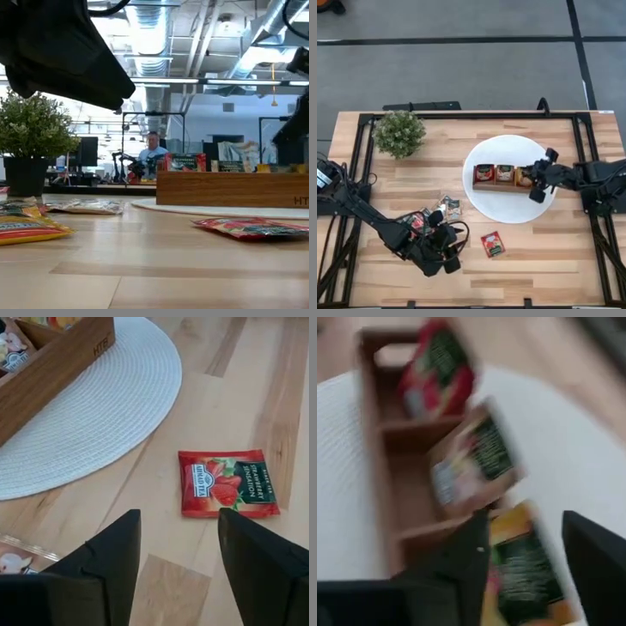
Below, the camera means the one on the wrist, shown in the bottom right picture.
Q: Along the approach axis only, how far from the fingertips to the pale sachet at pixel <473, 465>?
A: 0.085 m
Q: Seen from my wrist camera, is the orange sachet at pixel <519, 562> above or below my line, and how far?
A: down by 0.042 m
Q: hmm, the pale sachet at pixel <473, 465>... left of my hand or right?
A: left
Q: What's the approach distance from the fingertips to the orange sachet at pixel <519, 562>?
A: 0.028 m
